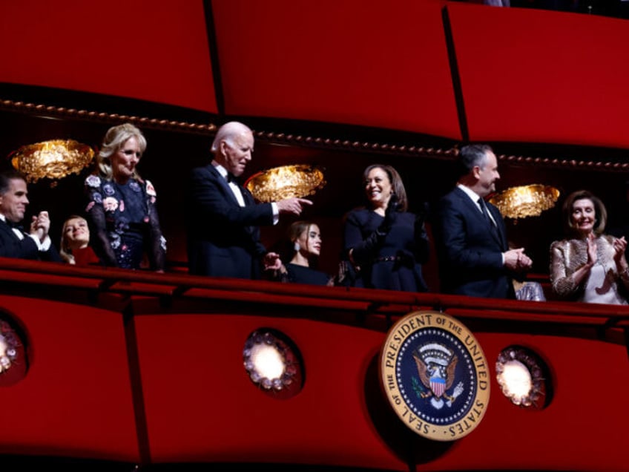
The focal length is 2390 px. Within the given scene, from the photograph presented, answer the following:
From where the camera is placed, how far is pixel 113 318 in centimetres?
1009

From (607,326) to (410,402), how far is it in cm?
179

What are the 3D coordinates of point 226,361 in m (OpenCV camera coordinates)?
(-0.38, 0.54, 10.30)

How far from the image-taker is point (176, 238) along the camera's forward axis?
16906 mm

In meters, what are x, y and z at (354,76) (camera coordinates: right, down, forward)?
(0.24, -0.97, 14.55)

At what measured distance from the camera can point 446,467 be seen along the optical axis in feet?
35.7

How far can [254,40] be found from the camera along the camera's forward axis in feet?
46.8

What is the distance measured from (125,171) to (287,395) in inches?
50.3

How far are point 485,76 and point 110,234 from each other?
5.26 m

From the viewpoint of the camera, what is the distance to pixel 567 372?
1181 cm

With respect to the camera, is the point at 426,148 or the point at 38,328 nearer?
the point at 38,328

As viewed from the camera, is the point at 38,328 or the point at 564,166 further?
the point at 564,166

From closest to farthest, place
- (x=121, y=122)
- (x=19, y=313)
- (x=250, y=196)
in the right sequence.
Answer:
(x=19, y=313) → (x=250, y=196) → (x=121, y=122)

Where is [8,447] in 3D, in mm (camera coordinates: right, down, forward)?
(-1166, 804, 9102)

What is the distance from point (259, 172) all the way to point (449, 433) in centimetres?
482

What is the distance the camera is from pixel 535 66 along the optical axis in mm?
15555

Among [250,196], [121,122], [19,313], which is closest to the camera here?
[19,313]

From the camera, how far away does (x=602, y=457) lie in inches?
454

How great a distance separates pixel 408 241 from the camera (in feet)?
38.3

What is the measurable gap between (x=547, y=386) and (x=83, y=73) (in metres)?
3.18

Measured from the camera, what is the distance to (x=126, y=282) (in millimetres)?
9992

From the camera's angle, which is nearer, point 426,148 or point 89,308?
point 89,308

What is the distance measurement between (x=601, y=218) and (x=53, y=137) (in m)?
3.31
